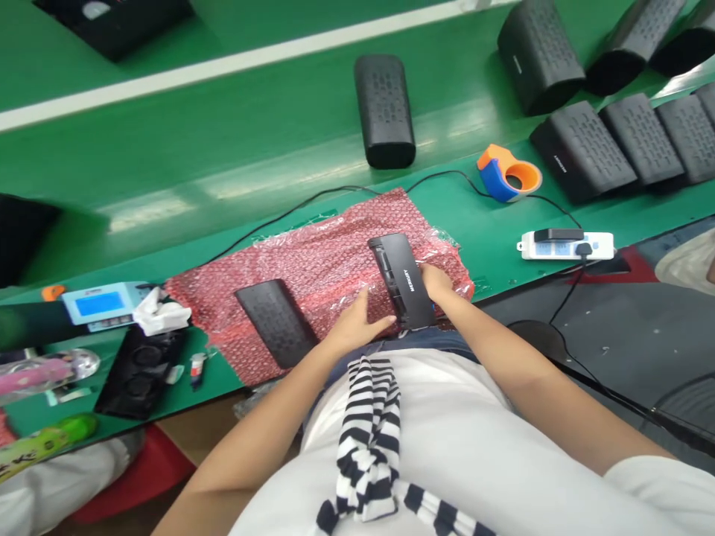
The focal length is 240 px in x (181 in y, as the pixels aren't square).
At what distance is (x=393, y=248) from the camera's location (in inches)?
15.72

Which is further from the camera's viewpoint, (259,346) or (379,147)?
(259,346)

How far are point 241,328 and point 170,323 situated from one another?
0.117 meters

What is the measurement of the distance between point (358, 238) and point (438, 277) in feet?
0.658

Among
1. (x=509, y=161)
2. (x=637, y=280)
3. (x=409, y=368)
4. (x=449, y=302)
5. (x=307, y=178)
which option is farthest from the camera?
(x=637, y=280)

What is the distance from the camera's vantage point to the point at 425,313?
39.7cm

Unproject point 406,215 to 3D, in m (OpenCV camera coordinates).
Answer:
(0.106, -0.149, 0.494)

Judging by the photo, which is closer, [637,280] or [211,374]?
[211,374]

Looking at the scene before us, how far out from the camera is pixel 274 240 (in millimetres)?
536

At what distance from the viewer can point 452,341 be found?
39.7cm

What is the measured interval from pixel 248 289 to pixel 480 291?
18.74 inches

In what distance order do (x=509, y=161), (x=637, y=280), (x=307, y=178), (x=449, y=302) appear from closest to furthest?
(x=449, y=302) → (x=509, y=161) → (x=307, y=178) → (x=637, y=280)

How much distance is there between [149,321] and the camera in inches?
20.49

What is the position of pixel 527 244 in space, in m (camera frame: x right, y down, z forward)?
(0.366, -0.069, 0.443)

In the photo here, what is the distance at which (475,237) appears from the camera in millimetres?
475

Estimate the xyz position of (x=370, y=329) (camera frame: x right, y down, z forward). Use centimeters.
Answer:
(2.2, 12.7, 36.7)

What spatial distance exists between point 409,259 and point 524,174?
13.93 inches

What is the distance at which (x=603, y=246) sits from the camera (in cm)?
40.4

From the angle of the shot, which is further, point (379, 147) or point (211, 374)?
point (211, 374)

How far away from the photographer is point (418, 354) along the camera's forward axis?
0.342 metres

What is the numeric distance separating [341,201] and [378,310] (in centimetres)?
31.7

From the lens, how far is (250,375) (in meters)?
0.547

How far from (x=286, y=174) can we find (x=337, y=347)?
470 millimetres
